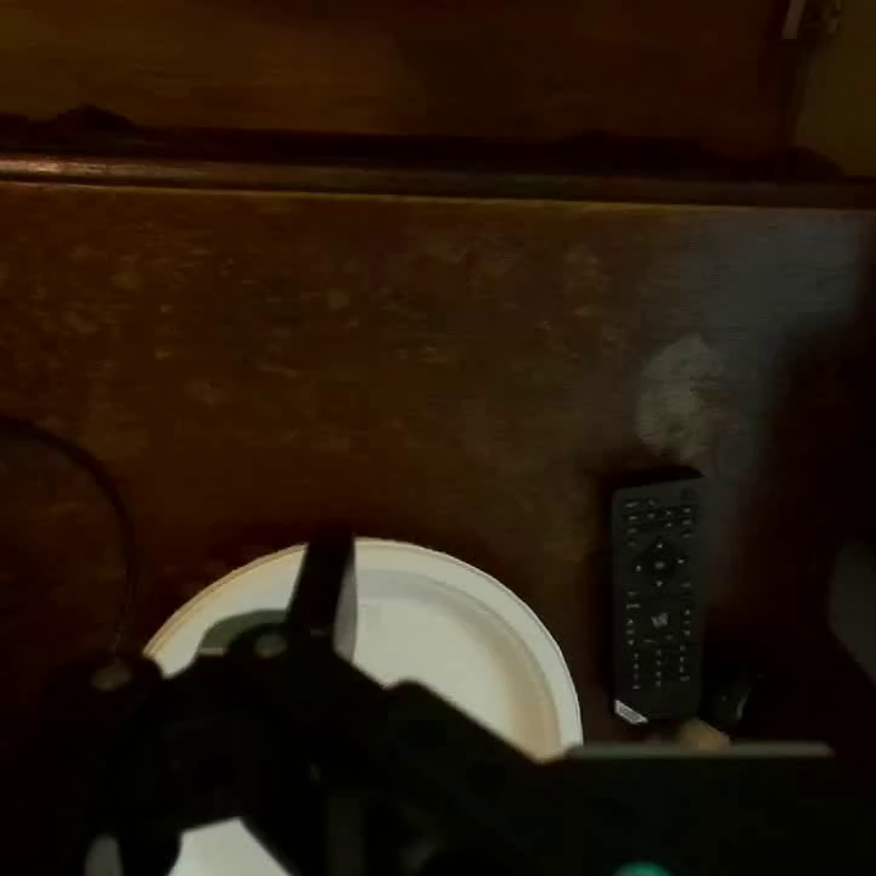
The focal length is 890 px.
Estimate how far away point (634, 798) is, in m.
0.09
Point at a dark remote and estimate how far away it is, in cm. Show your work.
Location: (656, 612)
Edges: (613, 599), (698, 600)
Size in pixels = sqrt((698 - 613)^2 + (600 - 599)^2) = 85 px
True size: about 4.7 cm
Depth = focal length * true size / size in pixels = 890 * 4.7 / 85 = 49.2 cm
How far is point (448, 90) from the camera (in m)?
1.24
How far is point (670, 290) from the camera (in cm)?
45.6
